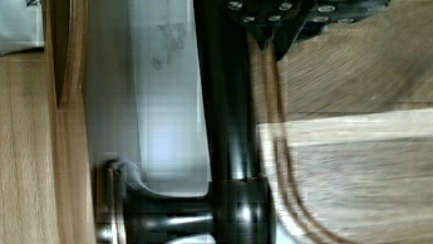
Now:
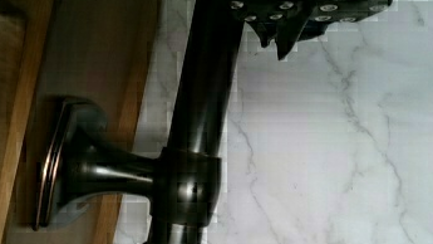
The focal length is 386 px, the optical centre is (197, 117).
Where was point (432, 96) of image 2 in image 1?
[153, 88]
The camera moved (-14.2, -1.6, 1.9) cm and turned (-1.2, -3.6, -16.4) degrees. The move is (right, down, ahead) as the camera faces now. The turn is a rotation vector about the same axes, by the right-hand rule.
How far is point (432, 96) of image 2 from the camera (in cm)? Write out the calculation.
Match in image 1: (153, 88)
Lens distortion: small
Without the rotation = (153, 88) rotated by (1.2, 3.6, 16.4) degrees = (188, 72)
Shift in x = 188 − 432 = -244 px
Pixels from centre = 188 − 197 = -9 px
Depth = (focal length × move right − pixels from centre × move ahead) / shift = (386 × (-14.2) − (-9) × 1.9) / (-244) = (-5481.2 − (-17.1)) / (-244) = -5464.1 / (-244) = 22.4 cm
